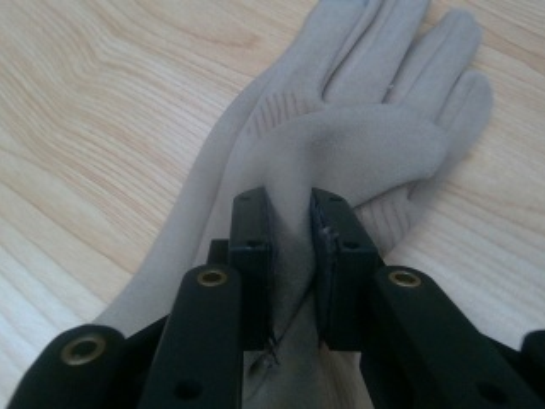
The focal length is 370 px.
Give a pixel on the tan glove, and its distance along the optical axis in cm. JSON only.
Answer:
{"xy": [365, 145], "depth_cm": 11.1}

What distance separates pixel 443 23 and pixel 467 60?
2.0 centimetres

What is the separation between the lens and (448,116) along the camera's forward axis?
0.121m

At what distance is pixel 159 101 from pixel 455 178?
0.109m

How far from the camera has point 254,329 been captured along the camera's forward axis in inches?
3.05

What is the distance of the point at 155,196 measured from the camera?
126 mm

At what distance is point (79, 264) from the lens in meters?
0.116

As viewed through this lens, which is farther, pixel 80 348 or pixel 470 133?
pixel 470 133

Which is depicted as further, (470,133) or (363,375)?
(470,133)

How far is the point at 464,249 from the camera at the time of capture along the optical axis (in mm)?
118

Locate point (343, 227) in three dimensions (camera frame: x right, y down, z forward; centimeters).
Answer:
(1.5, 0.5, 8.2)

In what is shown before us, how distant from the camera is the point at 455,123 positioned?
119 mm

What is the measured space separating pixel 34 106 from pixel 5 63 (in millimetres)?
31

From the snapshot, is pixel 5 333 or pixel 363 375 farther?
pixel 5 333

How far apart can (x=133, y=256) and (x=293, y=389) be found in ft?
0.200

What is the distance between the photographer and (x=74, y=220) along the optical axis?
123 millimetres

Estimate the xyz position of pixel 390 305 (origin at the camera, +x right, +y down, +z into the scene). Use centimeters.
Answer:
(2.0, 1.7, 6.5)

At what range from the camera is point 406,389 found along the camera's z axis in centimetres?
6.0
